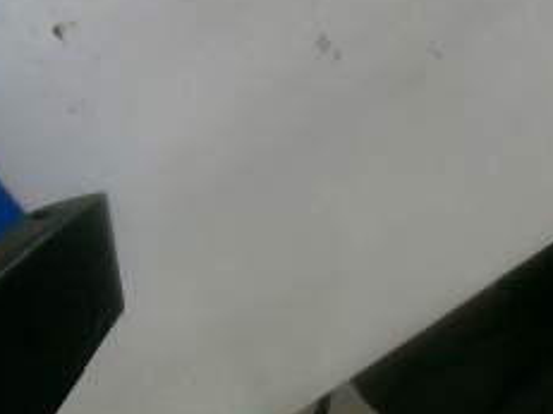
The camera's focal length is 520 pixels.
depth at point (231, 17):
27.6 cm
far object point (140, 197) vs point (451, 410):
point (451, 410)
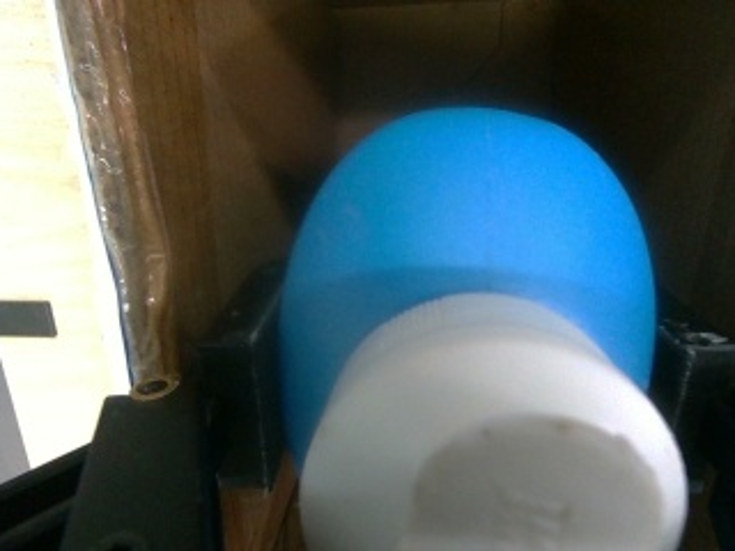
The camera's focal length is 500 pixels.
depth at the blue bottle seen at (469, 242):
7.2 cm
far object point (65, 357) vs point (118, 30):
point (65, 357)
